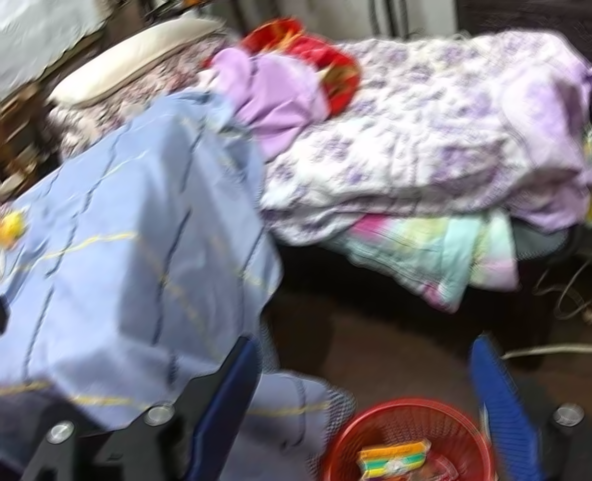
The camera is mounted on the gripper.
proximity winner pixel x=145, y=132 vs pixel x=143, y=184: pixel x=143, y=184
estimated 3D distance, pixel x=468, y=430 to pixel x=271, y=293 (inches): 13.9
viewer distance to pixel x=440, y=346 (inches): 25.8
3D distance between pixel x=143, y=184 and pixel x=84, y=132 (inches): 36.7
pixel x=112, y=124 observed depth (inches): 43.4
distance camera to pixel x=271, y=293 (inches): 22.9
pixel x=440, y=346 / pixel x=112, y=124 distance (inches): 46.0
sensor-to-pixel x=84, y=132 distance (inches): 41.7
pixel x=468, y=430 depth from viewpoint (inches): 15.1
